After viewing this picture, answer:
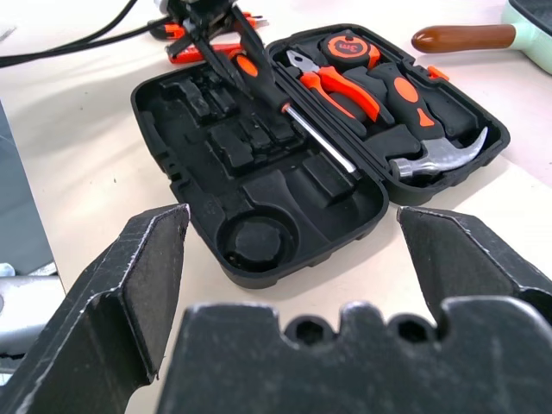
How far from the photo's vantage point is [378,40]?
39.2cm

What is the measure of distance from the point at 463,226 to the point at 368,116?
0.907 feet

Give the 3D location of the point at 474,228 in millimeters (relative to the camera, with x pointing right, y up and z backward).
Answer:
(43, -5, -72)

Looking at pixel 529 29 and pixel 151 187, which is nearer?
pixel 151 187

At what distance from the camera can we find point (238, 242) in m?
0.243

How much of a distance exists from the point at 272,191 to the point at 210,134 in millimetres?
82

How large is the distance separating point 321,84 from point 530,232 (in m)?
0.230

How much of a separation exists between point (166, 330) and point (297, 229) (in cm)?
17.3

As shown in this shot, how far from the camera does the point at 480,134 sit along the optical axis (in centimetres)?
31.1

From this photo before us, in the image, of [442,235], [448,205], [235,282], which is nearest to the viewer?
[442,235]

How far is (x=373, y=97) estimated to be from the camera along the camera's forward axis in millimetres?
330

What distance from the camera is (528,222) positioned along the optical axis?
283mm

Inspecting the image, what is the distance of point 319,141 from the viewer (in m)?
0.299

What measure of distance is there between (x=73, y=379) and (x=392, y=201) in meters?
0.264

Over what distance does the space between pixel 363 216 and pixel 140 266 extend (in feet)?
0.729

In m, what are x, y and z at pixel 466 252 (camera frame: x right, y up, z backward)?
(0.040, -0.010, -0.071)

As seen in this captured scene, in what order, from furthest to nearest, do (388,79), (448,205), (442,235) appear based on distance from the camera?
(388,79)
(448,205)
(442,235)

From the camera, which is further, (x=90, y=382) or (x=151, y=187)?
(x=151, y=187)

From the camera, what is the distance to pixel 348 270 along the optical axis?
25.3cm

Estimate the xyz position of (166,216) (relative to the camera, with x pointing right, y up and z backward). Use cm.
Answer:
(-2.6, -0.3, -8.4)

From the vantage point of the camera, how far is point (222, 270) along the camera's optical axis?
25.1 centimetres

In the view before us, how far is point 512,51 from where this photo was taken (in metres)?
0.441

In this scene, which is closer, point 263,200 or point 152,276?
point 152,276
